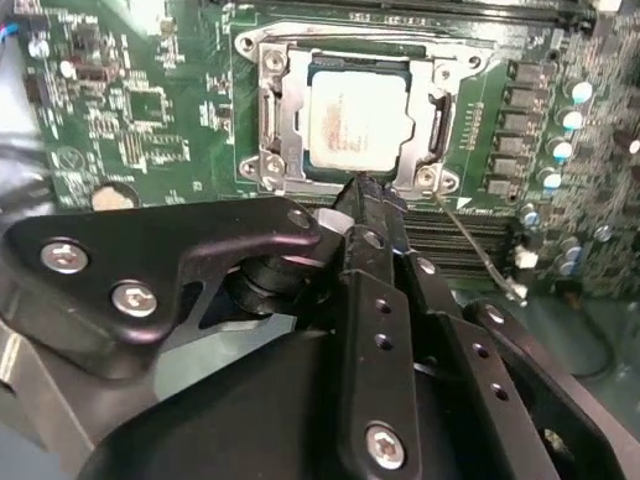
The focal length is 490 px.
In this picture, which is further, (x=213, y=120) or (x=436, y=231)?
(x=436, y=231)

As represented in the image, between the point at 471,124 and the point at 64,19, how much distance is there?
0.175 meters

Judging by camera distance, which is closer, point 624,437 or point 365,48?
point 624,437

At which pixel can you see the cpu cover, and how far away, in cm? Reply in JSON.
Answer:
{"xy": [274, 104], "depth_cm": 20.8}

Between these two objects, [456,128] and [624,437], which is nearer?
[624,437]

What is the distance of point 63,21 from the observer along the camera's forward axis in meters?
0.200

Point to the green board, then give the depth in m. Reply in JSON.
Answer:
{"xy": [126, 99], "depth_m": 0.216}

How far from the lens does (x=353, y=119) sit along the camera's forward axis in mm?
207

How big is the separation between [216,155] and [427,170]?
0.319ft

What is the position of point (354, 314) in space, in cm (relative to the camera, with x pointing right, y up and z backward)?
(0.6, -1.3, -8.5)

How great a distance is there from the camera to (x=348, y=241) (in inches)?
4.57

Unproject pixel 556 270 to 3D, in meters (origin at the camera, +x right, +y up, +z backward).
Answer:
(0.124, -0.016, -0.253)

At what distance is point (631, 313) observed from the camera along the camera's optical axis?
24.2 centimetres

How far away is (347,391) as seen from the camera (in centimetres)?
6.8

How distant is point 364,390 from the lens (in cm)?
6.9

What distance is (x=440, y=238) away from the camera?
24.4 cm

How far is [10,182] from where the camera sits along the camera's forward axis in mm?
261

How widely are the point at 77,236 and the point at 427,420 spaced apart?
6.2 cm

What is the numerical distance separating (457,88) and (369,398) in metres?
0.166
